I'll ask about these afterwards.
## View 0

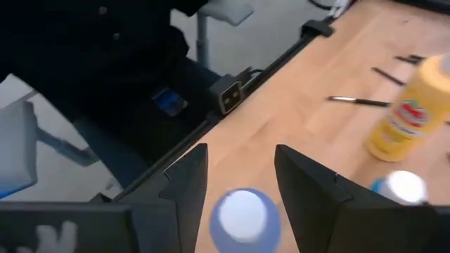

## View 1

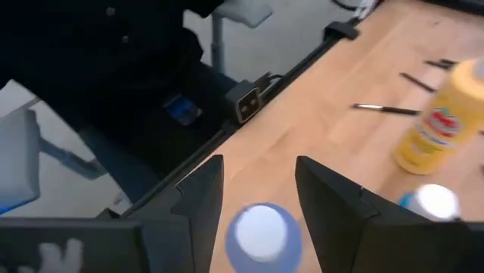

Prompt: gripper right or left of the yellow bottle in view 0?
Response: left

